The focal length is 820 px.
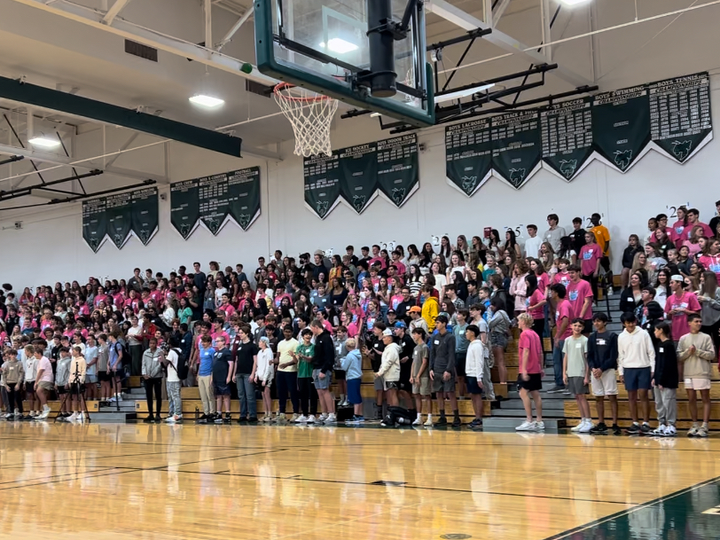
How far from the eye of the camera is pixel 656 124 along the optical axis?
52.8 ft

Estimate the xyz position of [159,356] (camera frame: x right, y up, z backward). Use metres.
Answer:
(-3.80, -1.65, -15.42)

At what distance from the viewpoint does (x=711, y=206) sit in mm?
15590

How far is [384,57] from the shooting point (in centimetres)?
699

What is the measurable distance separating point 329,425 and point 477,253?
482 cm

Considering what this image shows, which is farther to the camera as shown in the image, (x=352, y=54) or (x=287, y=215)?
(x=287, y=215)

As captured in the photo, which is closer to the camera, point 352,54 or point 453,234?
point 352,54

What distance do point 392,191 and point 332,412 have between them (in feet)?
23.5

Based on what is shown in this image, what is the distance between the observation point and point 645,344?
10.5m

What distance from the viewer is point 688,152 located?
51.8 feet

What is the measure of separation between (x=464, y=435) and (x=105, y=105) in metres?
10.1

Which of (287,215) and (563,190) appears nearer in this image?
(563,190)

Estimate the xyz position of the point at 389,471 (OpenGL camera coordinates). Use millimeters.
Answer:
(256, -1753, -7196)

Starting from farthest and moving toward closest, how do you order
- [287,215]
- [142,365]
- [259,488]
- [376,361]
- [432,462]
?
[287,215], [142,365], [376,361], [432,462], [259,488]

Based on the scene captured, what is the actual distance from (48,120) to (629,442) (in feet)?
64.5

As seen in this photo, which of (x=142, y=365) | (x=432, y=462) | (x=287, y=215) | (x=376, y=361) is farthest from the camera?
(x=287, y=215)

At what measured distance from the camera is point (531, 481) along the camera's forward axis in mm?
6353

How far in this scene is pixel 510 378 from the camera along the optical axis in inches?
519

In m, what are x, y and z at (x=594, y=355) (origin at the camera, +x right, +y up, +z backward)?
(3.01, -1.10, -10.79)

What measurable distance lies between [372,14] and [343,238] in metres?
13.3

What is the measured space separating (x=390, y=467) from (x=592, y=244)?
355 inches

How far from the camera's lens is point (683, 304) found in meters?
11.3

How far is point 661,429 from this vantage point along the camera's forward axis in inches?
403
